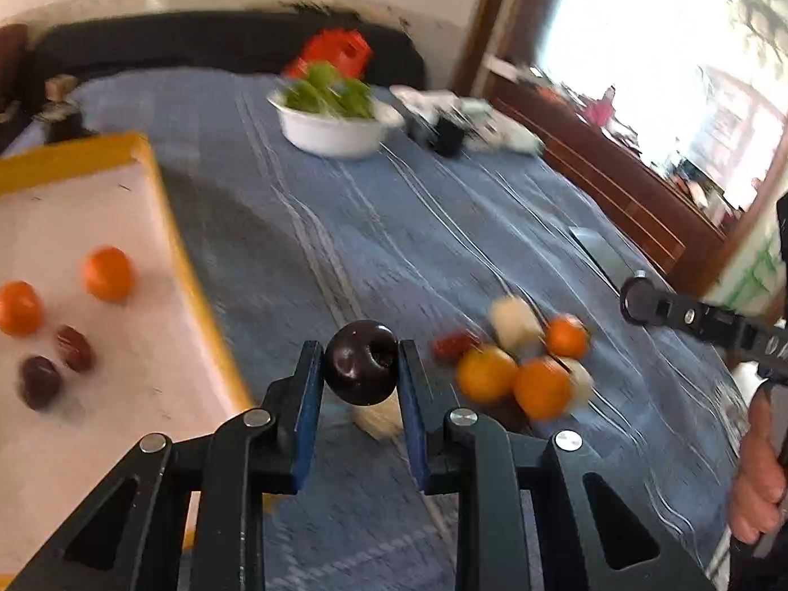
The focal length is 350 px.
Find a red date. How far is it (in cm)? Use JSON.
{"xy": [448, 345], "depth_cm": 20.0}
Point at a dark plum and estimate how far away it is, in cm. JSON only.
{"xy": [355, 371], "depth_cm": 10.9}
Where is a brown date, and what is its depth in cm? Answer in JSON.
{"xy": [76, 347], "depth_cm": 13.0}
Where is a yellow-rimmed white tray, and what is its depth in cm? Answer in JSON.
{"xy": [169, 231], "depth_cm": 18.0}
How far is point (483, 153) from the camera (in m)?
0.52
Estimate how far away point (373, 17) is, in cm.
143.4
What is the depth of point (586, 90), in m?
1.07
